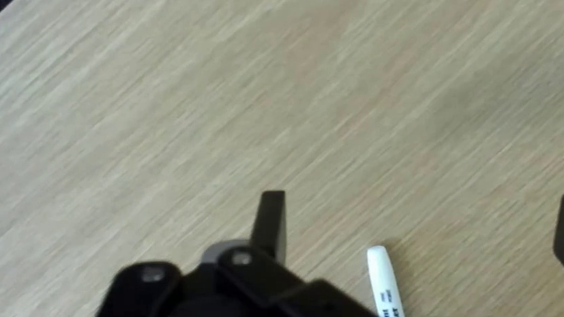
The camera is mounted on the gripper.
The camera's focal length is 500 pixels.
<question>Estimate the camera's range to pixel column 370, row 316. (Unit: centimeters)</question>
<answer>The depth is 8.9 cm.</answer>
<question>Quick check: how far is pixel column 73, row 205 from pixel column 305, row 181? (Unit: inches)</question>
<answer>approx 4.1 in</answer>
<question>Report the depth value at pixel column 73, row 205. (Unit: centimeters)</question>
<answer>23.3 cm or so.</answer>
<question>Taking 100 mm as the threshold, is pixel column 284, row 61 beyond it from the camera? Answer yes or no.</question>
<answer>yes</answer>
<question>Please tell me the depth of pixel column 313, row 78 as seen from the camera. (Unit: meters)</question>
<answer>0.223 m or so.</answer>
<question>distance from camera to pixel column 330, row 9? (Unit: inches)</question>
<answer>The depth is 8.6 in.</answer>
